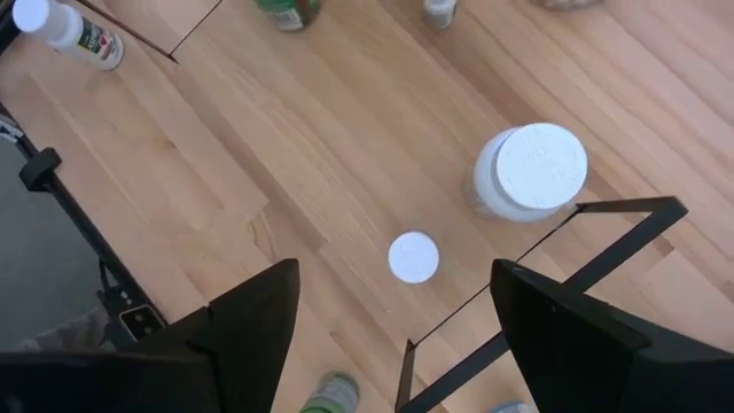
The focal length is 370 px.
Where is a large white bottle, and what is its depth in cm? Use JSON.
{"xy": [47, 18], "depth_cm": 38.2}
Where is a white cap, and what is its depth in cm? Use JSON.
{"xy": [414, 251], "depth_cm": 28.0}
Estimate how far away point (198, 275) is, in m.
0.445
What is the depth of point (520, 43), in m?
0.391
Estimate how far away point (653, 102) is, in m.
0.369
